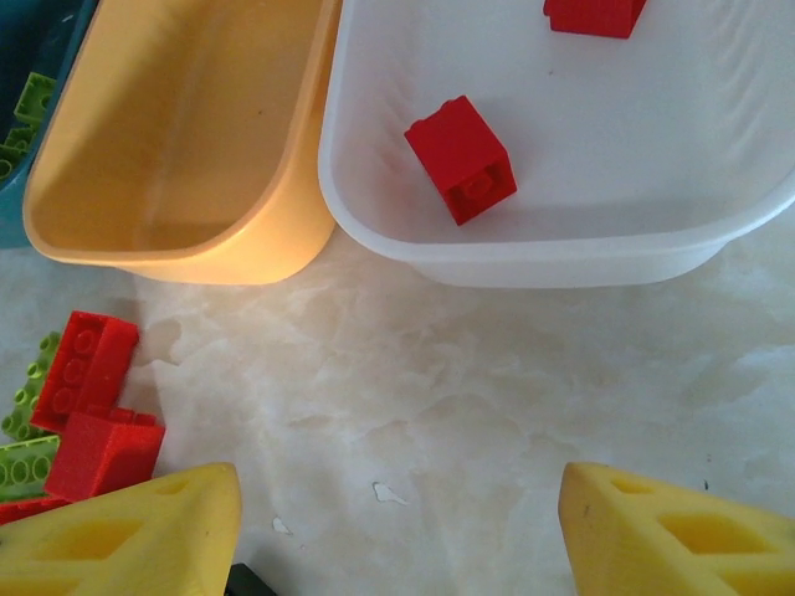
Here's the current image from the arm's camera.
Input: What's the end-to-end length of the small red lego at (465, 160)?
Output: 0.048 m
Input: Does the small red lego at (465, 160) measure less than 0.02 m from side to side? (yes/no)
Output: No
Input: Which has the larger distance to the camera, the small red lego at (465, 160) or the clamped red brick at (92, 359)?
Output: The clamped red brick
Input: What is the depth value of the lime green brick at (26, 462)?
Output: 0.259 m
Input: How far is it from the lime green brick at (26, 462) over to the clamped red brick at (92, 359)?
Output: 0.068 m
